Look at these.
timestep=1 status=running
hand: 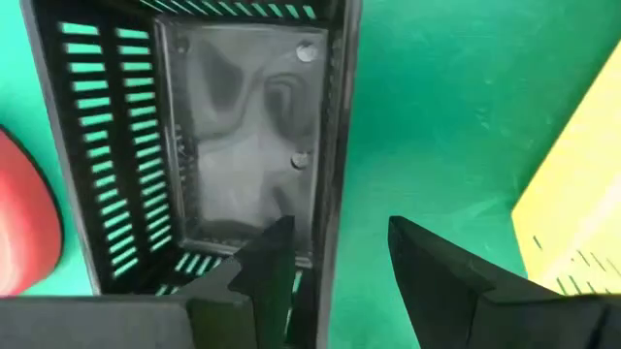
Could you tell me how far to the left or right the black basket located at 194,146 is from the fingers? Left by 0.08 metres
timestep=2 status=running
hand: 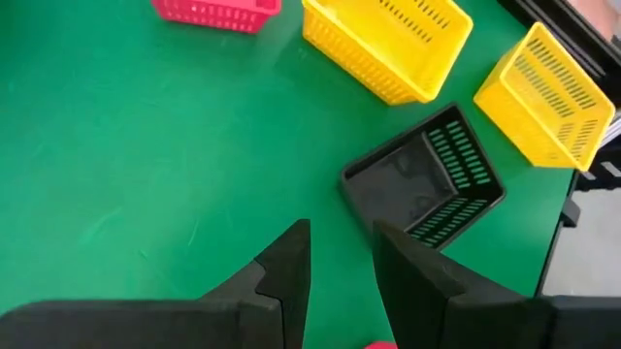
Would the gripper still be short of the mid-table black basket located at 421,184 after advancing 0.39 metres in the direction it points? No
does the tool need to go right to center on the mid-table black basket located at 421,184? Yes
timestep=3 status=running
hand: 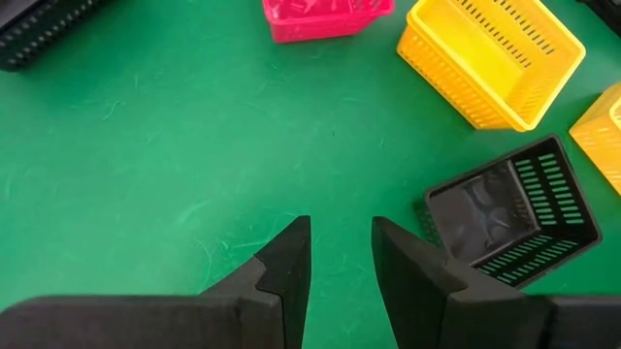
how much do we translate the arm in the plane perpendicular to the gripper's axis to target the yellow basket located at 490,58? Right by 0.19 metres, then up by 0.06 metres
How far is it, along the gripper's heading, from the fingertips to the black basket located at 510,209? Approximately 0.21 metres
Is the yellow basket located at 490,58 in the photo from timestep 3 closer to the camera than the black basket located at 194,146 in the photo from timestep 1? No
